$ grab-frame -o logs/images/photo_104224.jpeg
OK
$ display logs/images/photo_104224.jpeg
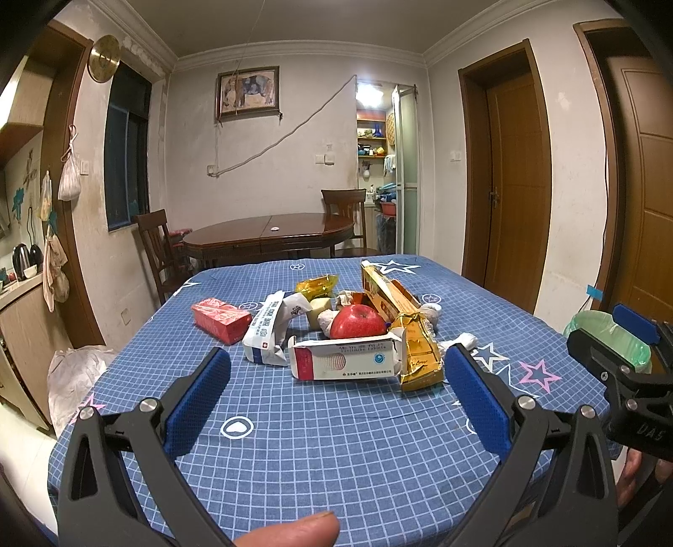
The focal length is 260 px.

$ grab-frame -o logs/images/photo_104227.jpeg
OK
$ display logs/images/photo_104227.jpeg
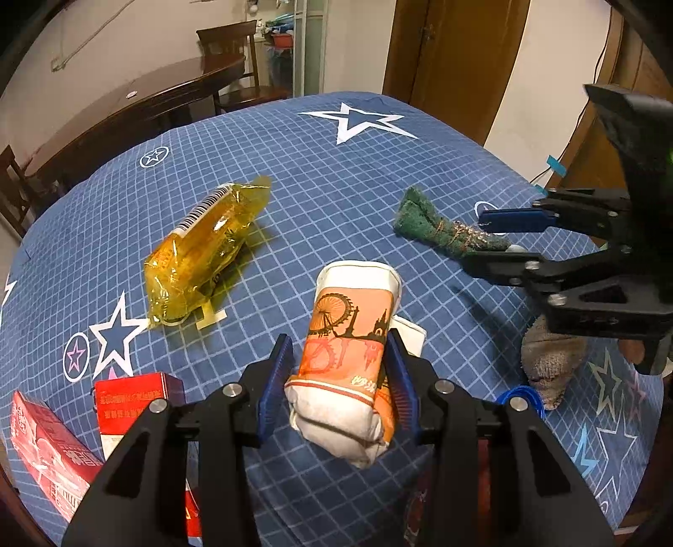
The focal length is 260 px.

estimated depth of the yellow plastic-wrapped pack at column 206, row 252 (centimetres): 14
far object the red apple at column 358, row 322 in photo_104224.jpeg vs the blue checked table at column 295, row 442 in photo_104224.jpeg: red apple
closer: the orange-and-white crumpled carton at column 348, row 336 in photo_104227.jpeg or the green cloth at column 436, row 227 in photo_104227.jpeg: orange-and-white crumpled carton
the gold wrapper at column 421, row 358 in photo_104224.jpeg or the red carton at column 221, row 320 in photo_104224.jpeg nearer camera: gold wrapper
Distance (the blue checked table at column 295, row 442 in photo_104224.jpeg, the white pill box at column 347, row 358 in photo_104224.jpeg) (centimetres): 11
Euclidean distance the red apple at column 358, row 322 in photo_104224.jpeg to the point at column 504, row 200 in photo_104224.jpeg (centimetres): 225
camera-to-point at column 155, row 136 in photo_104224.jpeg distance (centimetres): 173
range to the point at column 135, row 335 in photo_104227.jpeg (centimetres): 14
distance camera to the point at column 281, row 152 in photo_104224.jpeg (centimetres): 217
